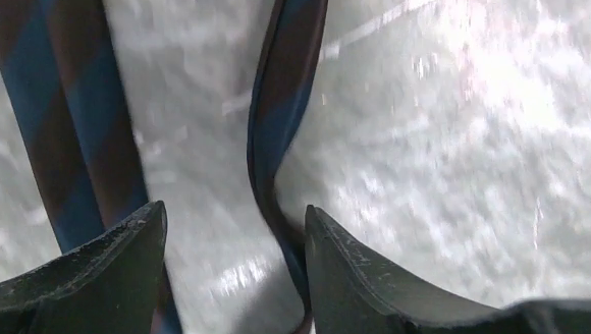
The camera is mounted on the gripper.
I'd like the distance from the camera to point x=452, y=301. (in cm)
7.6
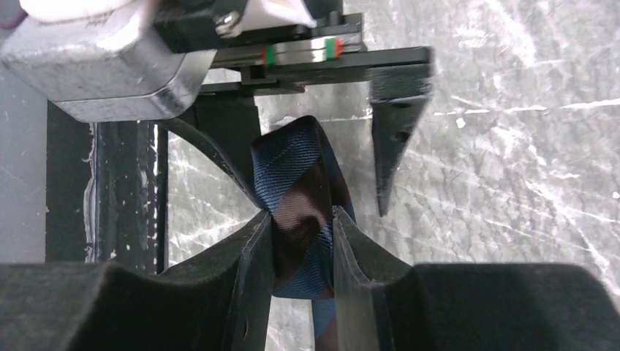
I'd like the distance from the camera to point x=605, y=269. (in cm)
23.1
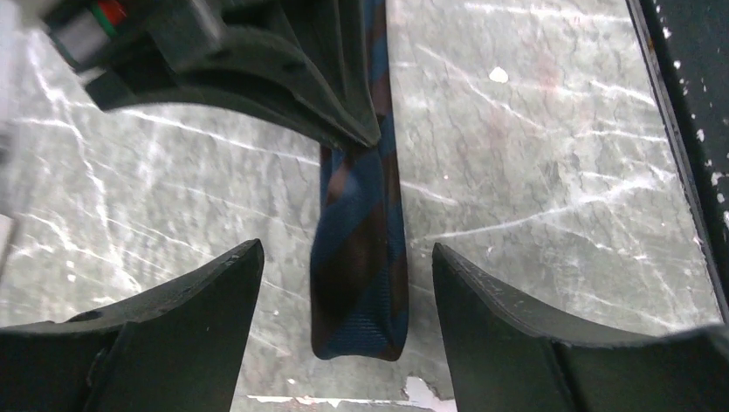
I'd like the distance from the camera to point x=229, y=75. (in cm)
13.7
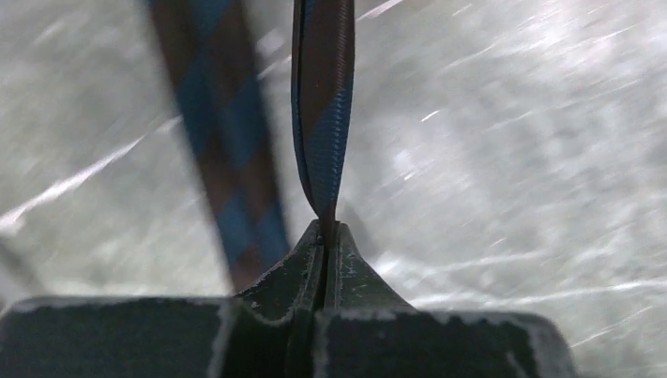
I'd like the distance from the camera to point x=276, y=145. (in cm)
18.4
